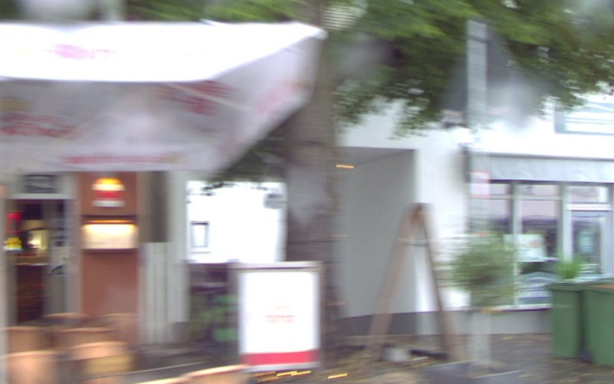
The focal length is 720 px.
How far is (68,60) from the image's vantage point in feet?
11.4

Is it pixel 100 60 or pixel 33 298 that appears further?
pixel 33 298

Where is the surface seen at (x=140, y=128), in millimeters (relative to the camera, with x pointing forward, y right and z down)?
(7107, -1656, -610)

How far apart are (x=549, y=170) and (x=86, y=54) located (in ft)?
36.8

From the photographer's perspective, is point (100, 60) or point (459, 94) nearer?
point (100, 60)

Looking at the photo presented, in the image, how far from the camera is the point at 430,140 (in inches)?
498

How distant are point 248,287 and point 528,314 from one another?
9194mm

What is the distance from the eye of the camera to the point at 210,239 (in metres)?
24.0

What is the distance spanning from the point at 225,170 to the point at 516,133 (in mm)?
8165

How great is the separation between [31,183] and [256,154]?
14.6ft

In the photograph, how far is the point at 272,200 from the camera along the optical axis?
6455 millimetres

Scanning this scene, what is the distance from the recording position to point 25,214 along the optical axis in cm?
1629

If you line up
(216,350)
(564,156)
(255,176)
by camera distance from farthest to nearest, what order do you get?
(564,156) → (255,176) → (216,350)

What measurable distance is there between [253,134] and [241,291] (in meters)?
1.25

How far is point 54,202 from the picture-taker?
36.6 feet

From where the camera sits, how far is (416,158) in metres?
12.7

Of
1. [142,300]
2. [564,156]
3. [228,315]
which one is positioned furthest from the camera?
[564,156]

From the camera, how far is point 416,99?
8501 mm

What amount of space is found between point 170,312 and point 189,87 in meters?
5.32

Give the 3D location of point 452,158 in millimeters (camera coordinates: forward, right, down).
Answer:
(12843, 2441, -544)

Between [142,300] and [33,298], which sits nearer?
[142,300]

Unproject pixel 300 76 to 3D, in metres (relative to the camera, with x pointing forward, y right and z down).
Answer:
(4.19, -0.05, -0.63)

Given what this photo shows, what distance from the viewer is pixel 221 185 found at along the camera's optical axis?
21.4 ft
